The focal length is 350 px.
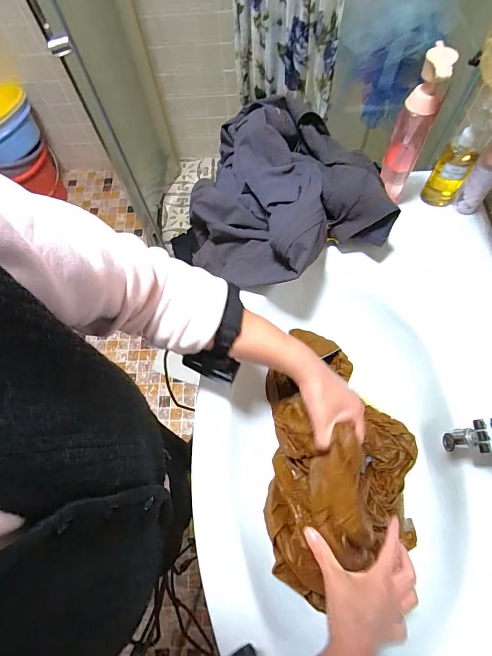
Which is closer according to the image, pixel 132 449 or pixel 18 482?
pixel 18 482

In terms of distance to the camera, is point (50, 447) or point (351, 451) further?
point (351, 451)

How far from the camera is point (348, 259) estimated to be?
632mm

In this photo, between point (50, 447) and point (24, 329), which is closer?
point (24, 329)

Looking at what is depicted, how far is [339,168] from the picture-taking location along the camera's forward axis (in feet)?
1.952

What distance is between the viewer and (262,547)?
1.572 feet

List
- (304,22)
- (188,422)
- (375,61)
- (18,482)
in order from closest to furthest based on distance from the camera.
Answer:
(18,482) → (304,22) → (375,61) → (188,422)

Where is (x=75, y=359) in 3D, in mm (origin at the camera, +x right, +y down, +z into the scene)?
(-119, 22, 241)

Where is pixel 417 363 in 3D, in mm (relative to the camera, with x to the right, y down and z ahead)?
(305, 64, 616)

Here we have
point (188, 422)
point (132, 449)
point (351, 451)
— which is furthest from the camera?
point (188, 422)

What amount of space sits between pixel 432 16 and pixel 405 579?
0.856 metres

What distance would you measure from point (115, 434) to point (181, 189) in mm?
1859

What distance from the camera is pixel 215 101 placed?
181.1 centimetres

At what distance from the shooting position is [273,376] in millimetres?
589

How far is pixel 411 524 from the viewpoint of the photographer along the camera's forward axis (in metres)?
0.566

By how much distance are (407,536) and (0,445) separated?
0.606 meters

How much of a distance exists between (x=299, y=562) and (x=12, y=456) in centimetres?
37.3

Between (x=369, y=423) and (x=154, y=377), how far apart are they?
3.488 ft

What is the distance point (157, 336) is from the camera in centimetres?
37.3

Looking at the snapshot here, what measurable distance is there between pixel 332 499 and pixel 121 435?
0.251 m

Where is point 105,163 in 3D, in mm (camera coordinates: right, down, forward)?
(-841, -985, 2072)

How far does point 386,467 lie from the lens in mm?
585

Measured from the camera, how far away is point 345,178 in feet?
1.903
